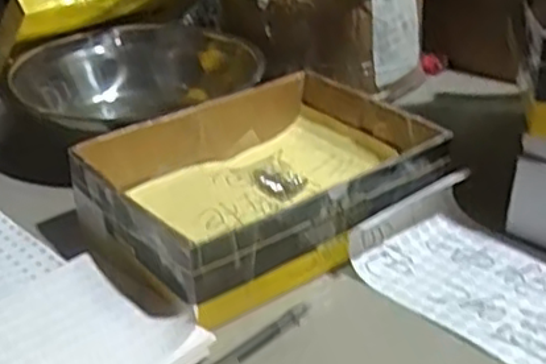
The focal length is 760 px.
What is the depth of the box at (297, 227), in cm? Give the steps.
Edge pixels: (99, 247), (449, 131)
Real span: about 29.2 cm
Span in the image = sqrt((449 - 99)^2 + (247 - 131)^2) = 369 px
Distance = focal length * real span / span in the image = 760 * 29.2 / 369 = 60.1 cm
